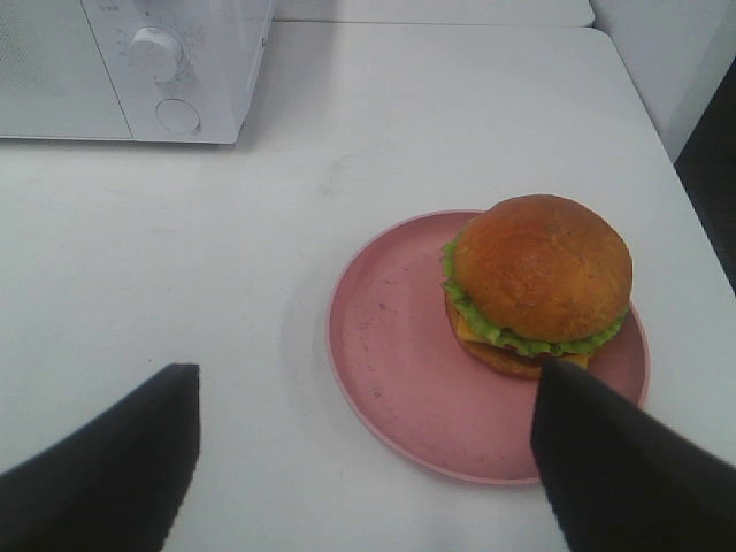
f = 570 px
Q1. Could you tell me how far to the left or right the burger seen at (541, 282) is from the fingers (inches)? Return JSON. Use signs: + is right.
A1. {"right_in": 4.0}

Q2. Tell me the sideways offset of the pink plate seen at (397, 358) relative to the end effector. Report lengths in inches. Return JSON. Positive means right.
A2. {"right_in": 1.0}

Q3. How far forward of the tool tip is the burger seen at (541, 282), along the tool axis (inches)? Return JSON.
A3. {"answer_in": 7.6}

Q4. How far must I push the gripper forward so the fingertips line up with the pink plate seen at (397, 358) (inches)? Return JSON.
A4. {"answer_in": 9.3}

